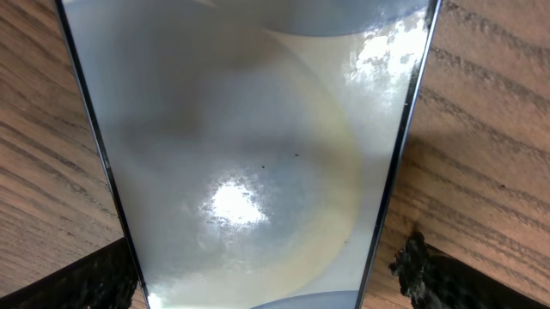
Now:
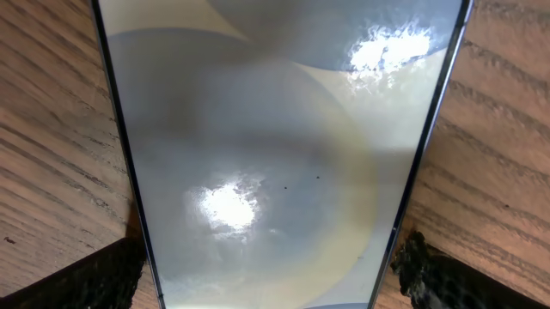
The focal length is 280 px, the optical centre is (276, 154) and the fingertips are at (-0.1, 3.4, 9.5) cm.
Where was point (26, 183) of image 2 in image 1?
[1, 169]
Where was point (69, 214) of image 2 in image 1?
[46, 200]
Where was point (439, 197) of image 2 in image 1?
[430, 178]
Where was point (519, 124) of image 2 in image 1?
[512, 95]
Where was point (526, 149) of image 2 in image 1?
[521, 124]
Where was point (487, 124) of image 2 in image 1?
[478, 95]
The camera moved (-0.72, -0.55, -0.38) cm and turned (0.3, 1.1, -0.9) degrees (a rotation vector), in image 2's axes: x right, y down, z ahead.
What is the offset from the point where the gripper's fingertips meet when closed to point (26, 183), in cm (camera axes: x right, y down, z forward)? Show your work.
In image 1: (1, 169)
Lens distortion: small
With the camera's turn undone = (1, 169) rotated by (-0.3, -1.1, 0.9) degrees = (-10, 166)
Shift in x = -10 - 26 = -36 px
Pixels from centre = -10 - 276 = -286 px
Depth = (focal length × move right - pixels from centre × move ahead) / shift = (280 × (-0.72) - (-286) × (-0.38)) / (-36) = (-201.6 - 108.68) / (-36) = -310.28 / (-36) = 8.6 cm
Right of the camera = (x - centre x) × depth / focal length = (26 - 276) × 8.6 / 280 = -7.7 cm
Down from the camera = (y - centre y) × depth / focal length = (183 - 154) × 8.6 / 280 = 0.9 cm
Offset = (right, down, depth) - fingertips = (-7.7, 0.9, 8.6) - (-0.1, 3.4, 9.5) = (-7.6, -2.5, -0.9) cm
Is that point where the fingertips would close? no
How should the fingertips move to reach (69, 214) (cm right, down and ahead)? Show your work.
In image 1: (46, 200)
Lens distortion: small
With the camera's turn undone = (46, 200) rotated by (-0.3, -1.1, 0.9) degrees = (36, 199)
Shift in x = 36 - 69 = -33 px
Pixels from centre = 36 - 276 = -240 px
Depth = (focal length × move right - pixels from centre × move ahead) / shift = (280 × (-0.72) - (-240) × (-0.38)) / (-33) = (-201.6 - 91.2) / (-33) = -292.8 / (-33) = 8.9 cm
Right of the camera = (x - centre x) × depth / focal length = (69 - 276) × 8.9 / 280 = -6.6 cm
Down from the camera = (y - centre y) × depth / focal length = (214 - 154) × 8.9 / 280 = 1.9 cm
Offset = (right, down, depth) - fingertips = (-6.6, 1.9, 8.9) - (-0.1, 3.4, 9.5) = (-6.5, -1.5, -0.6) cm
Is that point where the fingertips would close? no
